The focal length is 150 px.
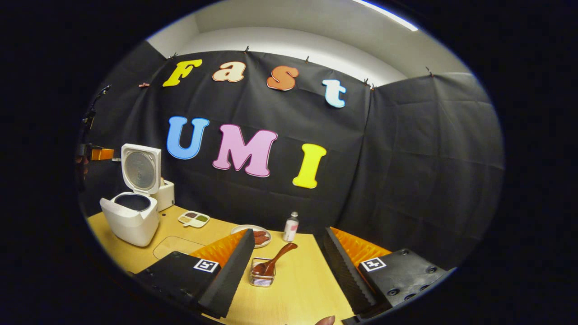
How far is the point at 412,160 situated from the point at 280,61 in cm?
117.4

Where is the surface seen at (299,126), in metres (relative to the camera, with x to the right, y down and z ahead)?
(0.059, -0.273, 0.877)

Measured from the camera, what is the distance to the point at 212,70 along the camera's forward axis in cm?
73.4

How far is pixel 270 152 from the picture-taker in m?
0.848

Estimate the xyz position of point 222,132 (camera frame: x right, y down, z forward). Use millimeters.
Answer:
(-404, -218, 792)

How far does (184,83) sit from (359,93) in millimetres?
1391

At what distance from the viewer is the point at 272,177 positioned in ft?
2.799

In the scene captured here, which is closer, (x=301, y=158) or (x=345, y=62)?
(x=301, y=158)

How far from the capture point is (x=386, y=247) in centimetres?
54.0

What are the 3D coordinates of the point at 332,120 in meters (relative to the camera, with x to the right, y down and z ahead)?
(0.289, -0.342, 0.925)

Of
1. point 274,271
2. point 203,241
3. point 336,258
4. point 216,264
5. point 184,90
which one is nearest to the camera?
point 216,264

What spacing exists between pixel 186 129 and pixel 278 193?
762mm

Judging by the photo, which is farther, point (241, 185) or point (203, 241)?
point (241, 185)

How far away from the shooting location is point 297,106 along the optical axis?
87.4cm

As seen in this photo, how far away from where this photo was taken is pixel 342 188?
0.940 metres

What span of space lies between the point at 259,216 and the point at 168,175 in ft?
2.314

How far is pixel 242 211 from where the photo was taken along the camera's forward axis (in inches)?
32.64

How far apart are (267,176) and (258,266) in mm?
584

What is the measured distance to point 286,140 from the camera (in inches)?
33.96

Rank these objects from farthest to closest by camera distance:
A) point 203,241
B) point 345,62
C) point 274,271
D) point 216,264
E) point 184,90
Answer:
point 345,62
point 184,90
point 203,241
point 274,271
point 216,264

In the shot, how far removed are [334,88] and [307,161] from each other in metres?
0.679

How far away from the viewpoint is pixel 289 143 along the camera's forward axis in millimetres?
866

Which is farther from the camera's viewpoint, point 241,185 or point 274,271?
point 241,185
